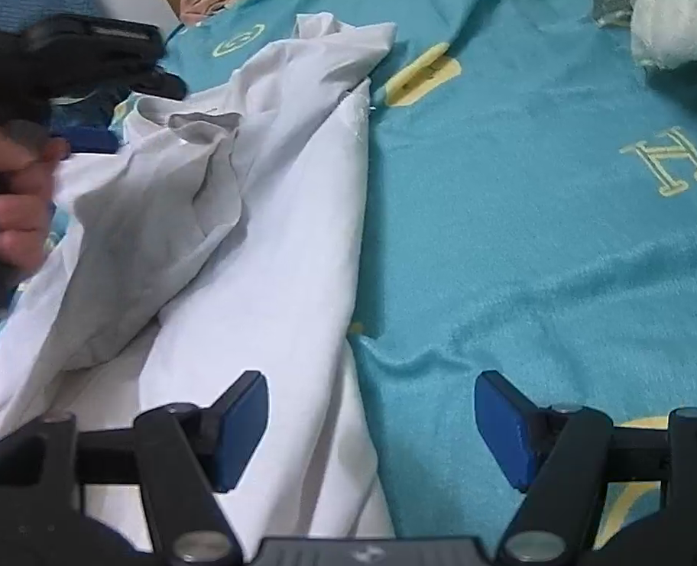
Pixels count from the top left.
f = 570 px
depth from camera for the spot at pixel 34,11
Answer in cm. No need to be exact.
108 cm
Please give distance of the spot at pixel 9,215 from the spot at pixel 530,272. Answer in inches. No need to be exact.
9 in
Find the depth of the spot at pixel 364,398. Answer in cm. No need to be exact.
22 cm
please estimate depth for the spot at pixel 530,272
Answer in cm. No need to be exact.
24 cm
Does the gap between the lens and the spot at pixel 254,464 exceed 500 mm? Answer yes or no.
no
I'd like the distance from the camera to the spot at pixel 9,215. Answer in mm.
216 mm
